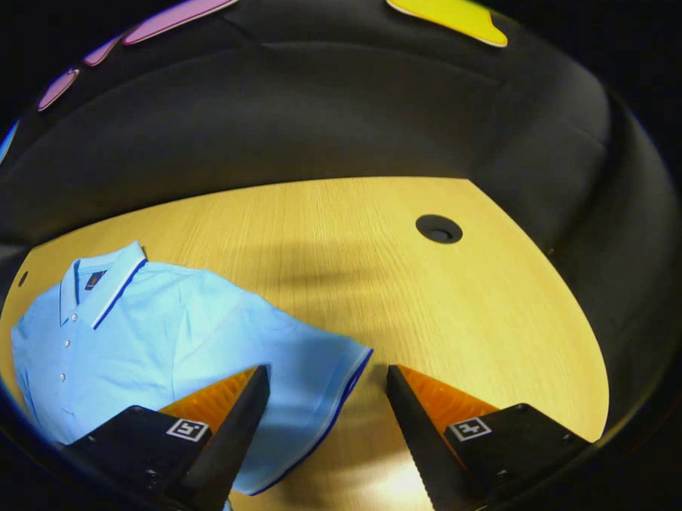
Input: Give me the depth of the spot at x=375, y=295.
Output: Roughly 19.0 centimeters from the viewpoint.
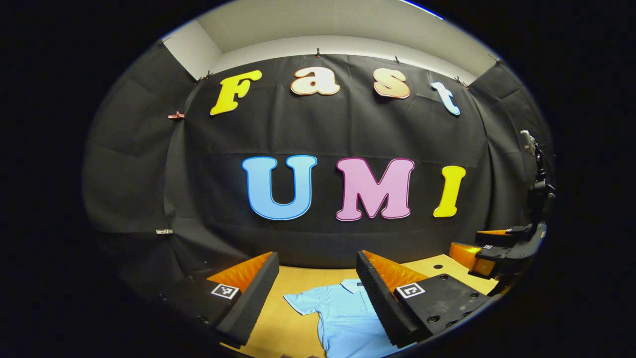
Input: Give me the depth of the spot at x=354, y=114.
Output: Roughly 65.7 centimeters from the viewpoint.
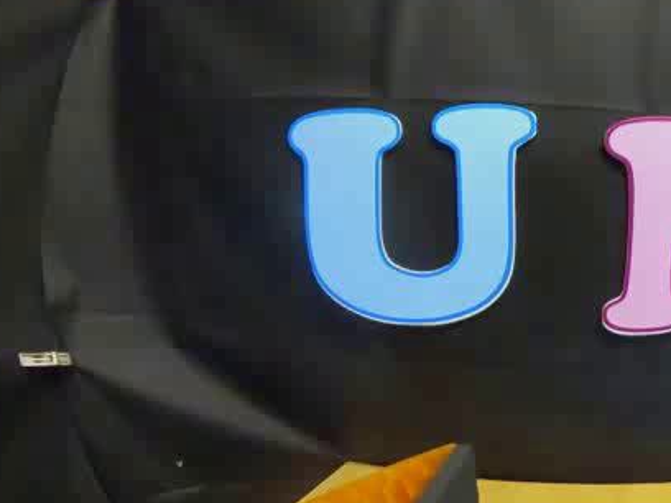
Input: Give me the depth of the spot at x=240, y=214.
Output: Roughly 81.5 centimeters from the viewpoint.
